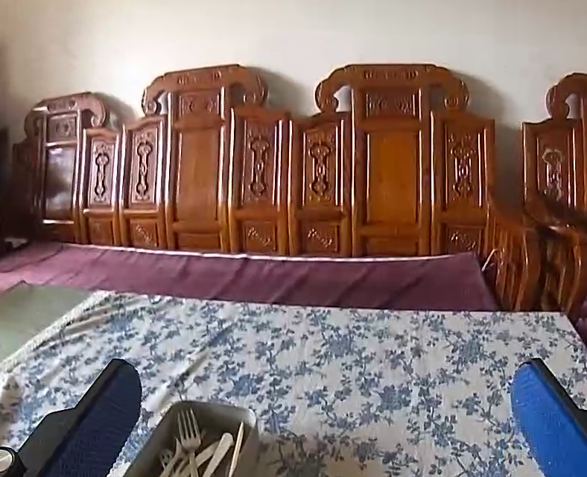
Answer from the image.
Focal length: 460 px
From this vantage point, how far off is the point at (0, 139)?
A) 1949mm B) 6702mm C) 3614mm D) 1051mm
A) 1949mm

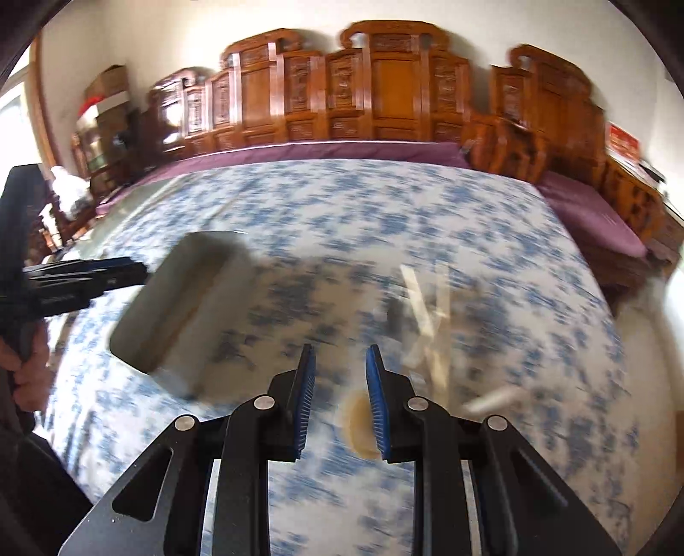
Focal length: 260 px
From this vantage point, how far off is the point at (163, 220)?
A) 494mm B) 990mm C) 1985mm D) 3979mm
A) 494mm

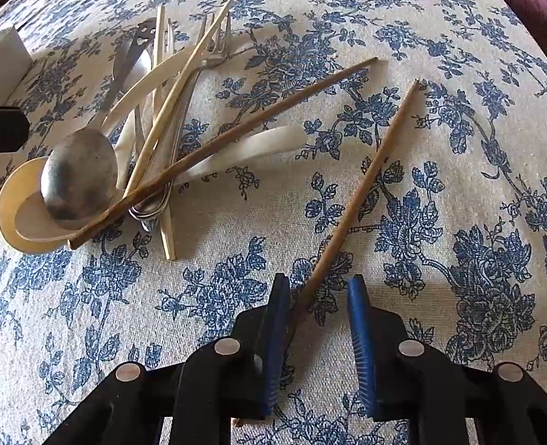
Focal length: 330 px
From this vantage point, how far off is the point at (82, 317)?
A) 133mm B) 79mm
A) 133mm

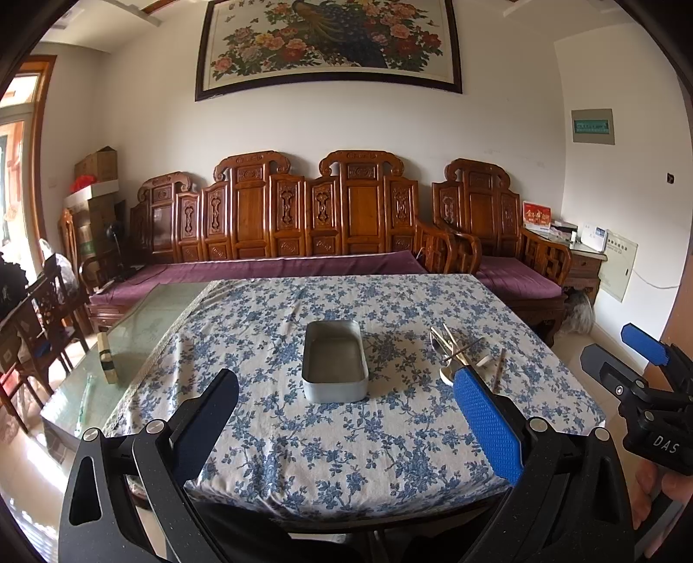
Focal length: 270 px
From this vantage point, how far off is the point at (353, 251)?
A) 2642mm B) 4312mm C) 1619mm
C) 1619mm

